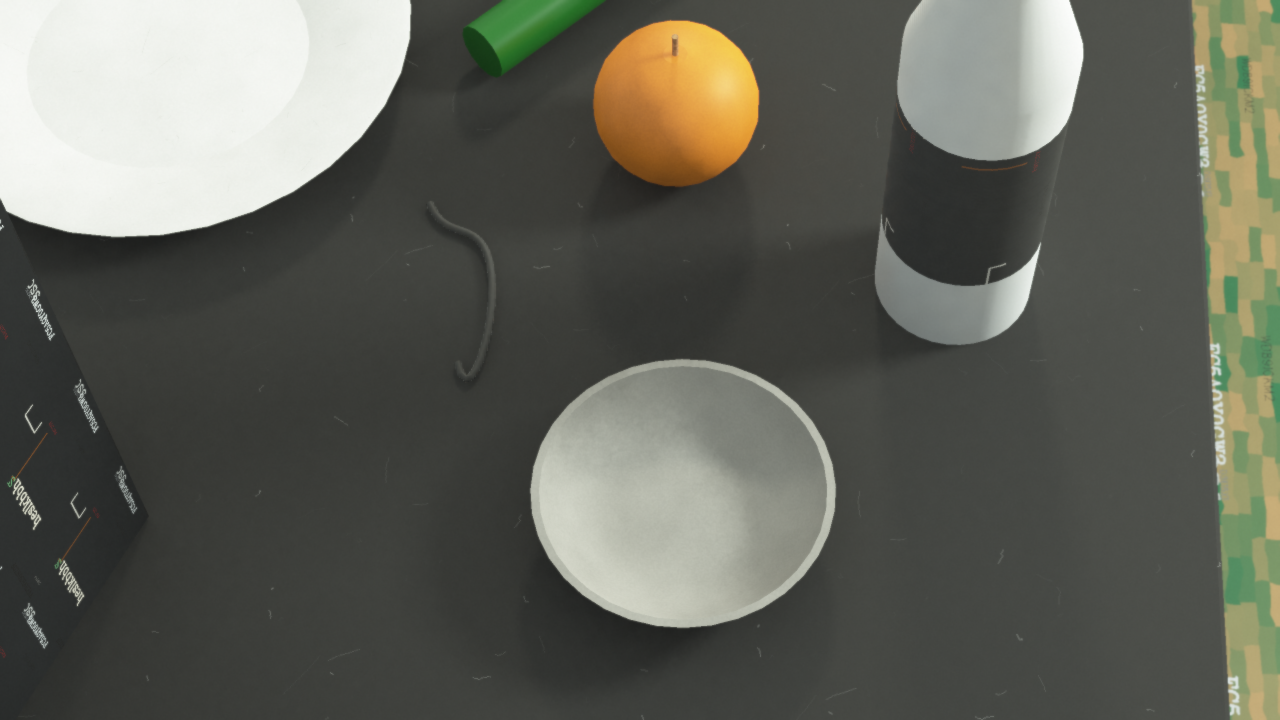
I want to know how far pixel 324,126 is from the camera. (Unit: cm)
86.3 centimetres
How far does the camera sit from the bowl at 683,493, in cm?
78.0 centimetres
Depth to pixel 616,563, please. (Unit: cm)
76.5 centimetres
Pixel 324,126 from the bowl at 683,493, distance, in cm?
21.9 centimetres
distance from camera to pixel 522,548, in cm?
77.4 centimetres
